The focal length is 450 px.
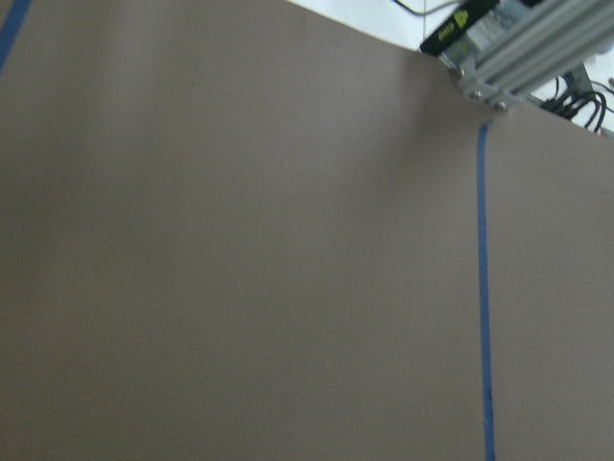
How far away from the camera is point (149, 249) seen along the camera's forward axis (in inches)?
11.25

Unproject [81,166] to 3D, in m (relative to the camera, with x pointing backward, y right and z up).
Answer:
(-0.282, -0.143, 0.042)

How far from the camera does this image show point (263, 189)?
330 millimetres

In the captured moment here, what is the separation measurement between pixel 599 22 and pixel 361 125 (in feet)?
0.656

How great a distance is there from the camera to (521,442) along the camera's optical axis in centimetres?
35.8

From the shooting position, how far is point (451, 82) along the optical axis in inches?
17.53

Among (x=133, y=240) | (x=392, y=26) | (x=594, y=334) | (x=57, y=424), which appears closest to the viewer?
(x=57, y=424)

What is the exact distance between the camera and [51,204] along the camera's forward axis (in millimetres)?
269

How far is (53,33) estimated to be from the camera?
29.8 cm

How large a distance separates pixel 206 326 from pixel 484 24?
0.373 meters

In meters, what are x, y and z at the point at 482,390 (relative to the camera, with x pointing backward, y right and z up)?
(-0.357, 0.140, -0.126)

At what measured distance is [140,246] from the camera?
28.4cm

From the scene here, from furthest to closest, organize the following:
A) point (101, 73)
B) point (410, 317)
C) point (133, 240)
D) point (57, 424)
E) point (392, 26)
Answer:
point (392, 26)
point (410, 317)
point (101, 73)
point (133, 240)
point (57, 424)

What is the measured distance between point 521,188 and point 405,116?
14.4 centimetres

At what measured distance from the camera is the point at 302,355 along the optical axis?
0.307 meters

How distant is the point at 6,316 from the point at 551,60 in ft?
1.478

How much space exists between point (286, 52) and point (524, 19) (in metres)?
0.205

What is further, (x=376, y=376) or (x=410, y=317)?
(x=410, y=317)

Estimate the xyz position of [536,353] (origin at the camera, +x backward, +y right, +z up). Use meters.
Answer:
(-0.390, 0.201, -0.106)

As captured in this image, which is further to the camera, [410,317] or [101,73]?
[410,317]

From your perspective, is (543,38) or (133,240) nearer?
(133,240)

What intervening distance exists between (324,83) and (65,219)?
0.229m

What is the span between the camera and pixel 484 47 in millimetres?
428
